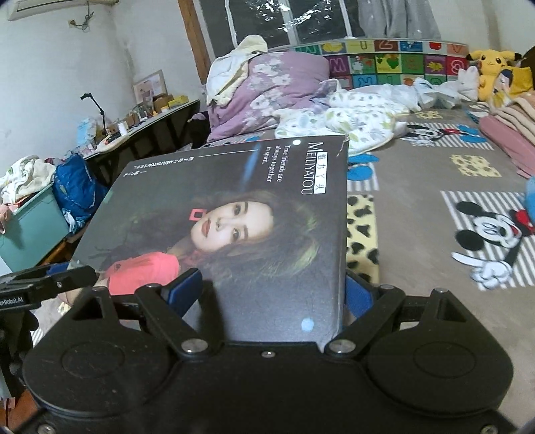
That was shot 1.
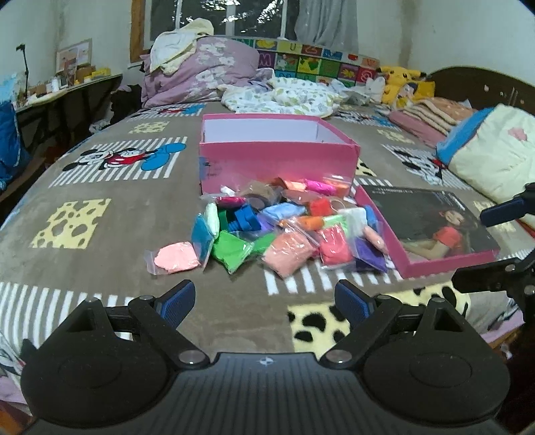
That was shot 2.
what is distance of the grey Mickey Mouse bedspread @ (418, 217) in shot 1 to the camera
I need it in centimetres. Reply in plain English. I'd estimate 44.0 centimetres.
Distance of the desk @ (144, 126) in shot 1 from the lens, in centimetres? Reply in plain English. Approximately 136.9 centimetres.
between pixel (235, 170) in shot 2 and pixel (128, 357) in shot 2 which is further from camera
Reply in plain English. Pixel (235, 170) in shot 2 is the farther one.
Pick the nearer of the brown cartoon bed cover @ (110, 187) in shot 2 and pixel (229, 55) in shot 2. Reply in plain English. It's the brown cartoon bed cover @ (110, 187) in shot 2.
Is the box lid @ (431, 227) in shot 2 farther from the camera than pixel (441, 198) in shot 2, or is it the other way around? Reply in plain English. I'd go with pixel (441, 198) in shot 2.
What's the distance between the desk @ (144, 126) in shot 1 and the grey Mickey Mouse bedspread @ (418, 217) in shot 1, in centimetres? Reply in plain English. That's roughly 154.5 centimetres.
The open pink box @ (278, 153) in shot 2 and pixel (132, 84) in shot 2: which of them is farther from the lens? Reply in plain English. Pixel (132, 84) in shot 2 sits farther back.
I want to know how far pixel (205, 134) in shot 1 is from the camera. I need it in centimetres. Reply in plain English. Its depth is about 163.5 centimetres.
